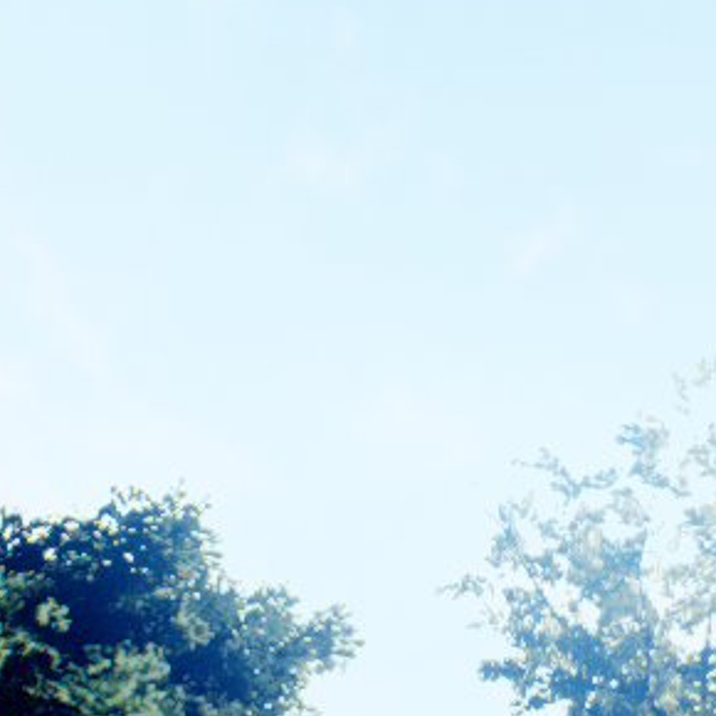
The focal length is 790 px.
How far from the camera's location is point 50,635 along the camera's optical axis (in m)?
45.0

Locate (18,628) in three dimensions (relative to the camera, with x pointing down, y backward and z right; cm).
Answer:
(1408, -4309, -1641)

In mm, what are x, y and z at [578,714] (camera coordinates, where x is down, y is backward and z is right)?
(10537, -21299, 6496)

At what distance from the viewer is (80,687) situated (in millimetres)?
41560

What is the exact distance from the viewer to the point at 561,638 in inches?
951

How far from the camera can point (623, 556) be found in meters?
20.7

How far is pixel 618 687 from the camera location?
74.3 feet

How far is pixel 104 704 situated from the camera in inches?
1496

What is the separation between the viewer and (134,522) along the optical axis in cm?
5208

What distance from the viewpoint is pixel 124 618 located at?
47.8m

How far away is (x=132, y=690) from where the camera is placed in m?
37.5
